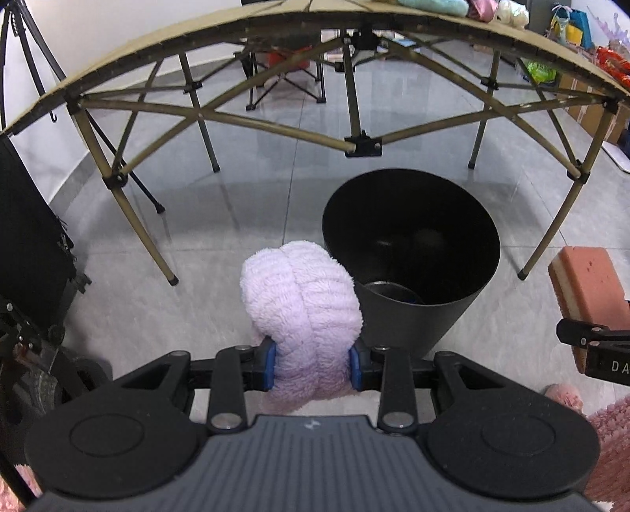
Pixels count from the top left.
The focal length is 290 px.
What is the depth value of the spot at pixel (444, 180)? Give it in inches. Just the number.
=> 14.4
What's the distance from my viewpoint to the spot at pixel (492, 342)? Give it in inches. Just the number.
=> 19.5
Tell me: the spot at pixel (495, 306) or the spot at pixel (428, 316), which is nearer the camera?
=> spot at pixel (428, 316)
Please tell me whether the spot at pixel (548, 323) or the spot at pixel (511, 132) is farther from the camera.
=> spot at pixel (511, 132)
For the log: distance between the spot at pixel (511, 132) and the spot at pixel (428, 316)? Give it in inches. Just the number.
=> 47.5
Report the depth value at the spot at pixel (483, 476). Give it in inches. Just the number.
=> 1.5
